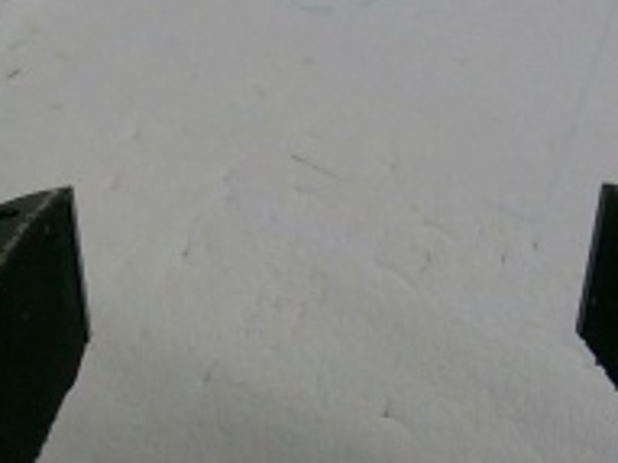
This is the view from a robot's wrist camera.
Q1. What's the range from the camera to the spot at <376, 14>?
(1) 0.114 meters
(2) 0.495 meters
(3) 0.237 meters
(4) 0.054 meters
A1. 3

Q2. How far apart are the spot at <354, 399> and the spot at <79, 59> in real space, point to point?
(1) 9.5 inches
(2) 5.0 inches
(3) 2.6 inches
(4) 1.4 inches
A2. 2

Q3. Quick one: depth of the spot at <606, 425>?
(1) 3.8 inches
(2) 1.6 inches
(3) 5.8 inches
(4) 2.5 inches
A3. 3

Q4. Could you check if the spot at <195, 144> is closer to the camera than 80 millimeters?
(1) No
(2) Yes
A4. 1

